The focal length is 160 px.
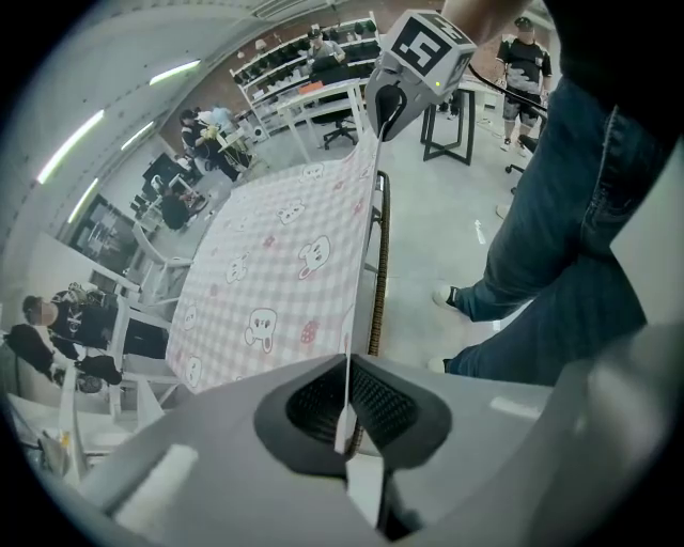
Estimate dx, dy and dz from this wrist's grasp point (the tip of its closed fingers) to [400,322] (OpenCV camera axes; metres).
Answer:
(0.294, 0.204, 0.711)

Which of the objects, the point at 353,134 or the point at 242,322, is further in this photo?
the point at 353,134

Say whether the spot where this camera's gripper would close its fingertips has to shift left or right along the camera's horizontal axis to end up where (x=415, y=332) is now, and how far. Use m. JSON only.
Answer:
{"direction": "right", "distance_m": 0.366}

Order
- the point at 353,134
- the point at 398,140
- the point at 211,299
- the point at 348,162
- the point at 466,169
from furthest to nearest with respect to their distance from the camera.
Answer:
the point at 353,134, the point at 398,140, the point at 466,169, the point at 348,162, the point at 211,299

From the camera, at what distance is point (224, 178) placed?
2.561m

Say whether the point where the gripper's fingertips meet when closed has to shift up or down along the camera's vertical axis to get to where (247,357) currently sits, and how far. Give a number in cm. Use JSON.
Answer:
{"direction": "down", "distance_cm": 11.0}

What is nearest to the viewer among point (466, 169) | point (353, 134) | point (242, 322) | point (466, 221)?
point (242, 322)

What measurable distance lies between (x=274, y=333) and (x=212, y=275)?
30.1cm

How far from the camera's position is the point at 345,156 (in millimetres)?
1616

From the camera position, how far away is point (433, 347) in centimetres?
72.7

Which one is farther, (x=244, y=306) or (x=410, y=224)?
(x=410, y=224)

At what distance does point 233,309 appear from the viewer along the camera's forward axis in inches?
12.71

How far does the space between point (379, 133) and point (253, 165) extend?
10.619ft

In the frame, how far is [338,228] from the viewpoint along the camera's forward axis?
1.088 ft

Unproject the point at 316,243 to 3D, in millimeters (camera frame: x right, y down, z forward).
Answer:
(-57, -66, 331)

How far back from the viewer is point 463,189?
1039 millimetres

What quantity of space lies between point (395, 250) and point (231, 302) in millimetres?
916

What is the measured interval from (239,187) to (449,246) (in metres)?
1.178

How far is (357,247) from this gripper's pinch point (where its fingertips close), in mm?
218

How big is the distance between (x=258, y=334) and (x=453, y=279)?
97.3 cm

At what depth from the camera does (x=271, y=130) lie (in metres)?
2.860

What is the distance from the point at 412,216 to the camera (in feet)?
3.478

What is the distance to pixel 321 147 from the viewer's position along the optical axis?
1.881 meters

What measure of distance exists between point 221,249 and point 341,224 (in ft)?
1.268

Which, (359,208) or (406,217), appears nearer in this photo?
(359,208)

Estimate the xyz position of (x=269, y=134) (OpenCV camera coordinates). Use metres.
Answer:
(-1.764, -3.350, 2.911)

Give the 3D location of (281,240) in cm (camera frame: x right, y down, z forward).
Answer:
(-14.8, -8.0, 36.5)
